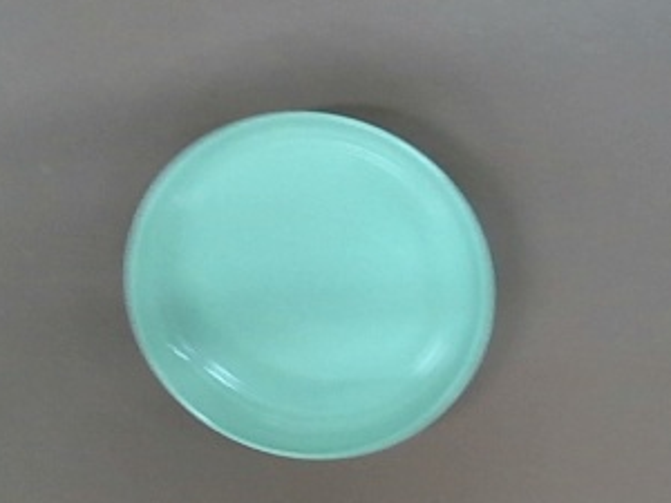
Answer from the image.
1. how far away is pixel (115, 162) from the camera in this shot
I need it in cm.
approx. 49.0cm
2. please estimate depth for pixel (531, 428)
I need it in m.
approx. 0.504m
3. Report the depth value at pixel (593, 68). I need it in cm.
approx. 44.2cm
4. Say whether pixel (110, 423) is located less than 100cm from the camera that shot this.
yes
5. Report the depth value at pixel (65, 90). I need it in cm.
approx. 48.2cm
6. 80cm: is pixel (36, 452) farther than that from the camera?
no
